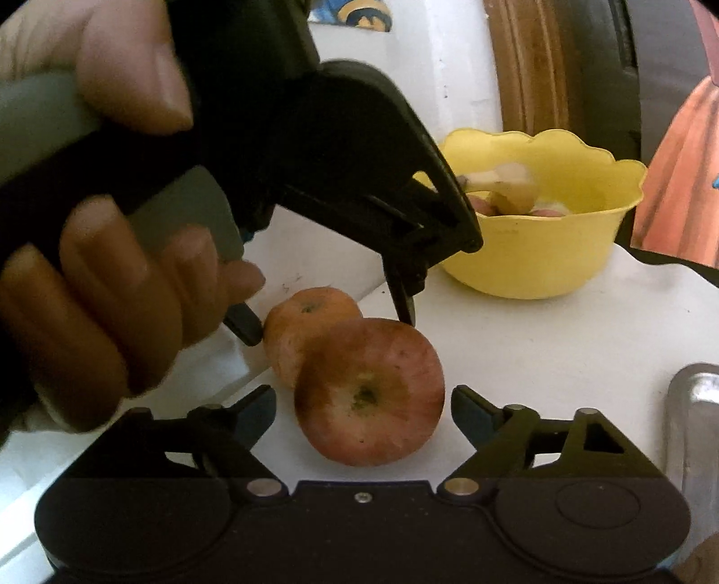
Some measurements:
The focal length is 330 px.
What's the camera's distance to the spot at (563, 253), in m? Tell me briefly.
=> Looking through the camera, the spot at (563, 253) is about 0.187 m away.
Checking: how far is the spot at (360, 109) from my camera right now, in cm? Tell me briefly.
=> The spot at (360, 109) lies at roughly 8.0 cm from the camera.
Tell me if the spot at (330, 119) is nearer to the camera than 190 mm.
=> yes
